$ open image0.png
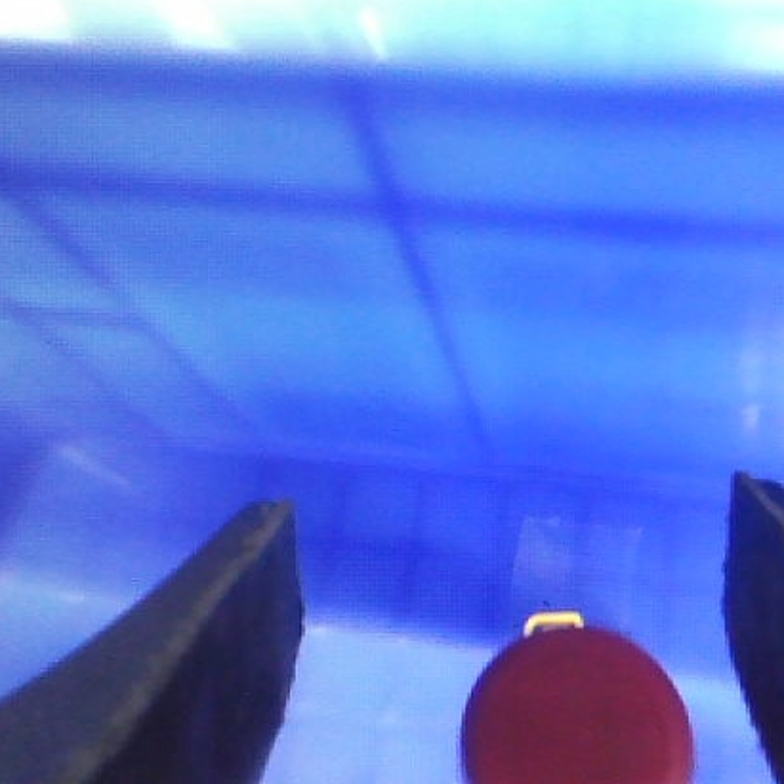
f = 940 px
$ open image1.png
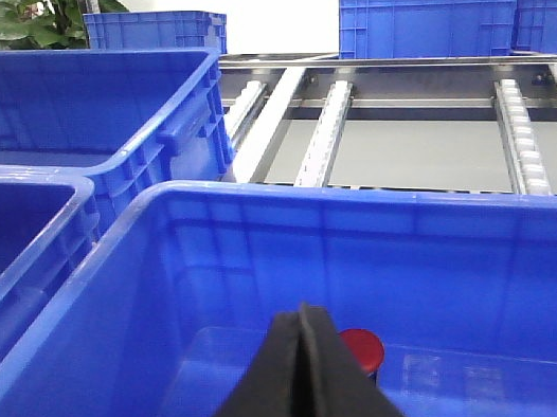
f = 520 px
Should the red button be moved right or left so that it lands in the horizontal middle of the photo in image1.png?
left
